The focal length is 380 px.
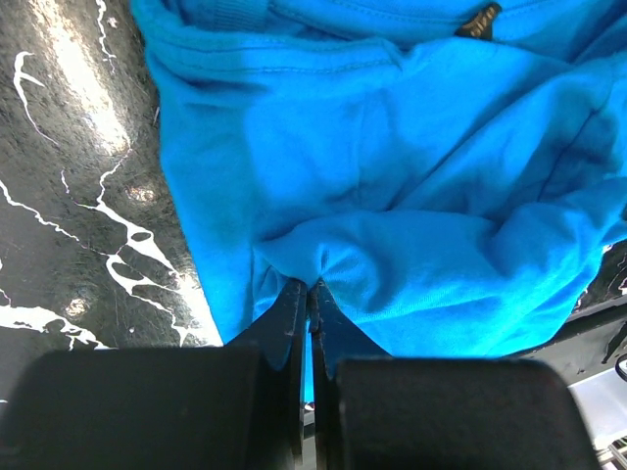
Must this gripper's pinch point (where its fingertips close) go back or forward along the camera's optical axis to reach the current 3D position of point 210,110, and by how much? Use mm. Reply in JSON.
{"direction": "back", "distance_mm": 26}

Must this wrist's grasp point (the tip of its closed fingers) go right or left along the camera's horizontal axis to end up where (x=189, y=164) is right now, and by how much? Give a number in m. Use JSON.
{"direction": "left", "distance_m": 0.041}

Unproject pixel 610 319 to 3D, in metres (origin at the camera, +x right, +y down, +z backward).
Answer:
(0.287, 0.079, -0.366)

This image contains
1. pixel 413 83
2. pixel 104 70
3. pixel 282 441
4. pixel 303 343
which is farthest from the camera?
pixel 413 83

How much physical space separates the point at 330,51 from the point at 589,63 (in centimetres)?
11.3

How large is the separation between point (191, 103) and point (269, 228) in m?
0.057

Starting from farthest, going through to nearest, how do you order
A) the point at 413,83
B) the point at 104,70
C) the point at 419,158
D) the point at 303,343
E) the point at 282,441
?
the point at 419,158 → the point at 413,83 → the point at 104,70 → the point at 303,343 → the point at 282,441

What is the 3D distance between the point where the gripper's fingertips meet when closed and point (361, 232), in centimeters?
2.9

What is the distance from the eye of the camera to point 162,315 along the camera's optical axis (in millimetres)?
185

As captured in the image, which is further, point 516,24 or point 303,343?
point 516,24

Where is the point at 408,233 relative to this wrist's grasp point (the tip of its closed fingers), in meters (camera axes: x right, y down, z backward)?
(0.039, -0.021, -0.002)

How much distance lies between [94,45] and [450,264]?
13.9 centimetres

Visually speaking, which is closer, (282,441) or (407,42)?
(282,441)

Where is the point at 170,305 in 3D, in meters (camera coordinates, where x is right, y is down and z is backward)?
(-0.069, 0.032, -0.182)

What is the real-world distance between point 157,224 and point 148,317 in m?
0.055

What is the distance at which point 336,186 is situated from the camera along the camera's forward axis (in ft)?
0.510

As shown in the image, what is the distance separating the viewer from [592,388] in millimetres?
461

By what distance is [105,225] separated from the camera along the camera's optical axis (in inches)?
5.79

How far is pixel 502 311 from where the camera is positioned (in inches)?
6.38

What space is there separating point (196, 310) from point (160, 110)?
10.1cm

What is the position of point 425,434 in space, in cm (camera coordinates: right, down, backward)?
(0.9, 1.5, -2.9)

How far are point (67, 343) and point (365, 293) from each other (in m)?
0.142

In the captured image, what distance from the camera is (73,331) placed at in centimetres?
17.4

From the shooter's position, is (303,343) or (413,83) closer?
(303,343)

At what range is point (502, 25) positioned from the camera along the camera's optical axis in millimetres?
141

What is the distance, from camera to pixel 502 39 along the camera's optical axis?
0.474 ft

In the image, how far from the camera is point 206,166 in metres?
0.133
